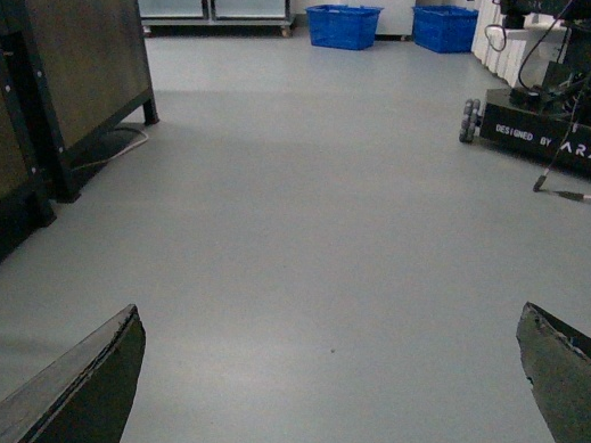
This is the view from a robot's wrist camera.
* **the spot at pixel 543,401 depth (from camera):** 9 cm
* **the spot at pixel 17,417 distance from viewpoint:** 7 cm
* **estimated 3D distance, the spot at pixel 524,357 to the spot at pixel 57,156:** 133 cm
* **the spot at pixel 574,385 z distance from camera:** 8 cm
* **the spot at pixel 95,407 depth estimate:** 8 cm
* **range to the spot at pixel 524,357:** 10 cm
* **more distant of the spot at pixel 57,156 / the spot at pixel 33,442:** the spot at pixel 57,156
